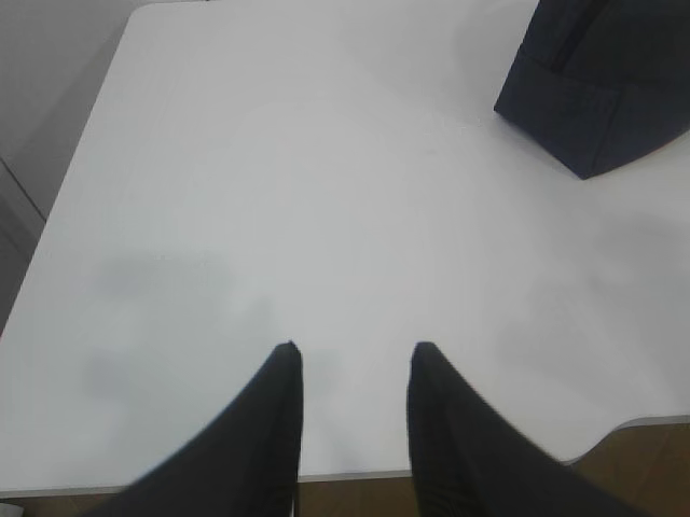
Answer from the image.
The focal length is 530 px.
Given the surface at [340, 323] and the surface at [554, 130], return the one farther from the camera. The surface at [554, 130].
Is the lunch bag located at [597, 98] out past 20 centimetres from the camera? Yep.
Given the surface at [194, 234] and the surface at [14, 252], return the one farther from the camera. The surface at [14, 252].
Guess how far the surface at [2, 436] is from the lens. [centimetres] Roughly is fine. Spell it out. Thirty-six centimetres.
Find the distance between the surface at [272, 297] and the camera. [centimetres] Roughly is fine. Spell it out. Forty-two centimetres.
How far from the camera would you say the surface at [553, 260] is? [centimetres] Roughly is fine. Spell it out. Forty-three centimetres.
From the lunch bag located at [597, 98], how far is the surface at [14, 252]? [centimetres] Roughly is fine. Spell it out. One hundred sixteen centimetres.
